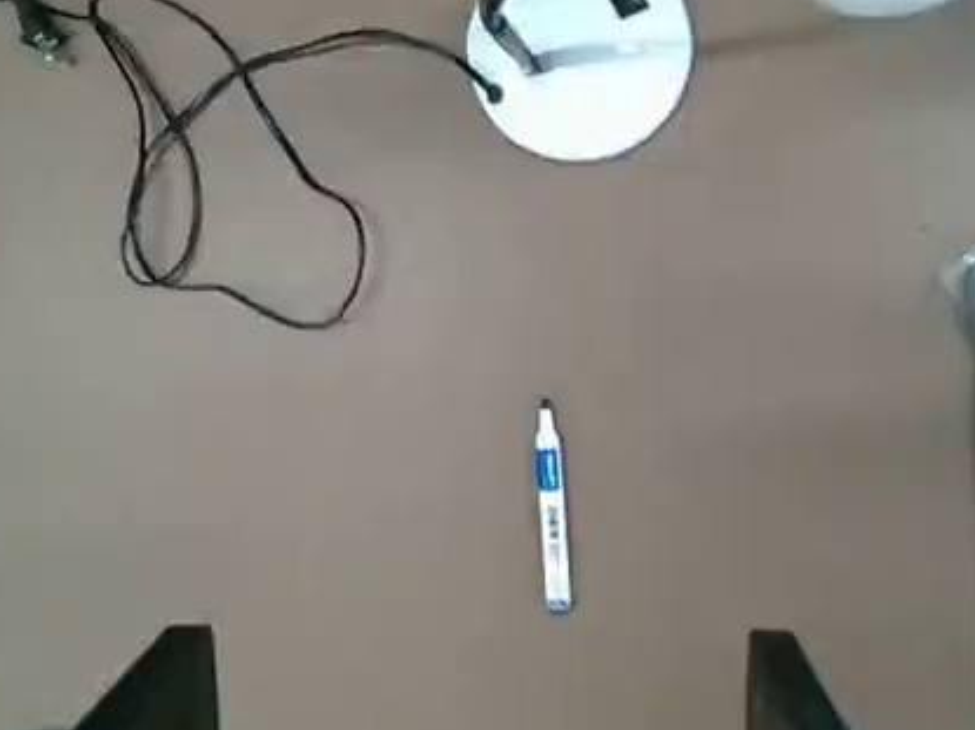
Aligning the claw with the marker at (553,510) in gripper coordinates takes 1 centimetre to the right and 11 centimetres down.
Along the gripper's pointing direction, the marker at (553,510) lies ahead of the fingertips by 42 centimetres.
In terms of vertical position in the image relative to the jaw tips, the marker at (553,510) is further up.
